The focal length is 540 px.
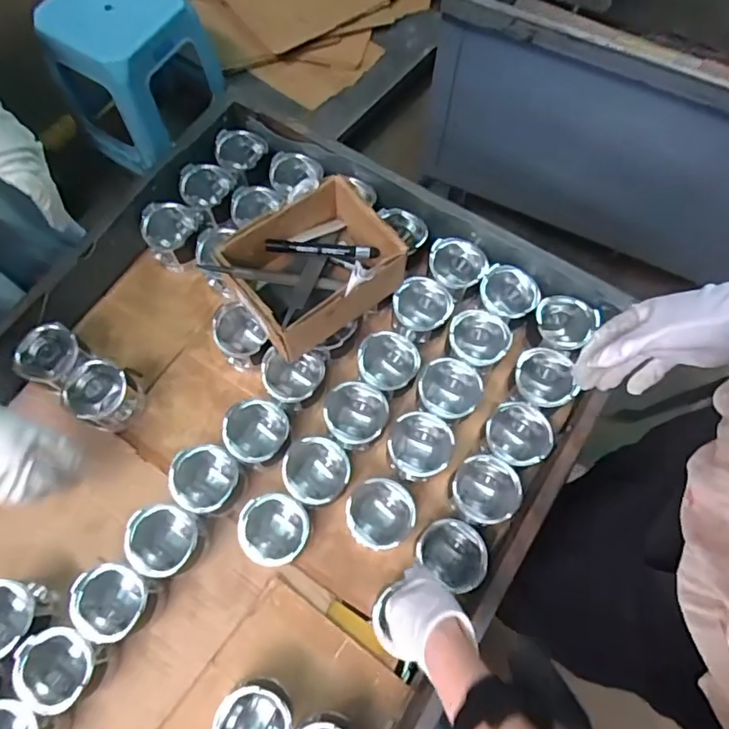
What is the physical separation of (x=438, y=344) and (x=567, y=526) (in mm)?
316

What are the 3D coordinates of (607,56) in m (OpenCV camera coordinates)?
(0.404, -0.513, 0.902)

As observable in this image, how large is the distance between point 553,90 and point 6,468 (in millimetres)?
1055

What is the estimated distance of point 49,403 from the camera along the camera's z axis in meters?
0.728

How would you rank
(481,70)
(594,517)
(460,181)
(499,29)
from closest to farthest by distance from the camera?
1. (594,517)
2. (499,29)
3. (481,70)
4. (460,181)

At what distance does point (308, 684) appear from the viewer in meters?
0.655

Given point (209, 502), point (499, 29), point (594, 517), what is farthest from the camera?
point (499, 29)

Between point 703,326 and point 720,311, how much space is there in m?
0.015

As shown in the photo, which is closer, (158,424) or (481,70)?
(158,424)

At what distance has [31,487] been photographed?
601 millimetres

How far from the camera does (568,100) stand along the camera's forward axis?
1.019 metres

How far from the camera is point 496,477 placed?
68.8 cm

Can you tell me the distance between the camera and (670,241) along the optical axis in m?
1.265

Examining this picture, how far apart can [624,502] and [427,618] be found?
0.718 ft

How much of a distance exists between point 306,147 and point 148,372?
1.355ft

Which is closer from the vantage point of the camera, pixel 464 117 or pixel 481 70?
pixel 481 70

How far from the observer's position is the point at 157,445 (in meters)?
0.752

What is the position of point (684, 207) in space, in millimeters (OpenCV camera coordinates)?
(702, -345, 1188)

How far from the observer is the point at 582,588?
51.5 centimetres

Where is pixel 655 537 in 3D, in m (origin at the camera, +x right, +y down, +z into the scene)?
(0.202, 0.120, 0.375)

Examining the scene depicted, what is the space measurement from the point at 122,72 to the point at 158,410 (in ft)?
2.601

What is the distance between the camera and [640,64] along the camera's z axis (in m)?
0.904
